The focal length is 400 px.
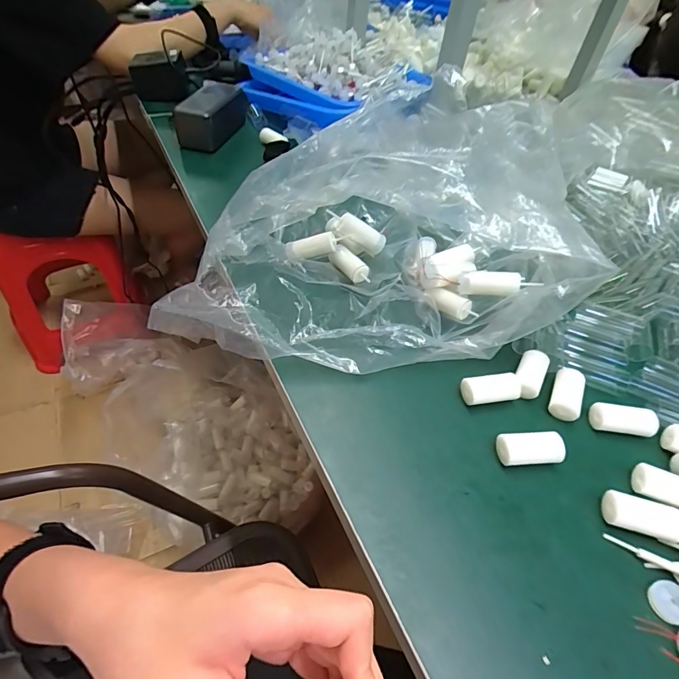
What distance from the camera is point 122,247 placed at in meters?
1.004

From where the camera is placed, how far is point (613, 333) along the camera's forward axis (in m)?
0.370

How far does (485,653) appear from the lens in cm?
20.7

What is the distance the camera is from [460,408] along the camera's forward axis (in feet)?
1.016

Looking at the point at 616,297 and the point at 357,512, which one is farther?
the point at 616,297

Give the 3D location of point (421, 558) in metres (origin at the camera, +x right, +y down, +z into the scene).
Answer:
(0.048, 0.127, 0.234)

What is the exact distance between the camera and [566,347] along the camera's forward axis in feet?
1.146

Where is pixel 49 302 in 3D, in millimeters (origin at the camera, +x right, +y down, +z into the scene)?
(-991, -127, 1376)

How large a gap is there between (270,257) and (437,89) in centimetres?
46.1

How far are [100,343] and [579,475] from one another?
1030mm

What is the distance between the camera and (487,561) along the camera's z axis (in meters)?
0.236

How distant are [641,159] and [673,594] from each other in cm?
55.3

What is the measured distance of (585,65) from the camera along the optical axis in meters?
0.774

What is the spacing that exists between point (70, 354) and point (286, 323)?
29.50 inches

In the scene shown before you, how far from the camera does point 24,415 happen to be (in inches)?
42.94

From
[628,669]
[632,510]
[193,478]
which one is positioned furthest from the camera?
[193,478]

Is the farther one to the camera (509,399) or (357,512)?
(509,399)

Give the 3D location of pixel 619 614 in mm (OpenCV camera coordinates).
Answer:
(156, 153, 224)

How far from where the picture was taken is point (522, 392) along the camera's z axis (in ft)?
1.027

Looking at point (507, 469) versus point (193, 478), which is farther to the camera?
point (193, 478)

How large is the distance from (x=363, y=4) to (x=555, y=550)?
3.368ft

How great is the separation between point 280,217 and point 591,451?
336 mm

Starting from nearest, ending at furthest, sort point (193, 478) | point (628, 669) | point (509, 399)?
point (628, 669) → point (509, 399) → point (193, 478)
